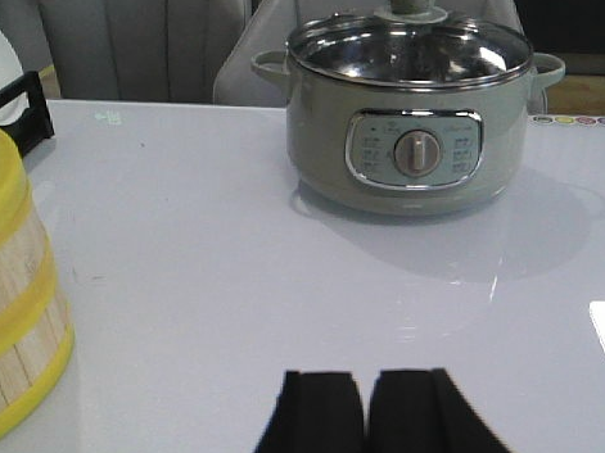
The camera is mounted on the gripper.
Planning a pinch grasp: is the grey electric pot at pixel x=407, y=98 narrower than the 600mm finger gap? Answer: Yes
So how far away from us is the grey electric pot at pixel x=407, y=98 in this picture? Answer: 530mm
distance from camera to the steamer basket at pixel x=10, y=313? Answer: 382mm
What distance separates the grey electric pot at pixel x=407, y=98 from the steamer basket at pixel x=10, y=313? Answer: 333mm
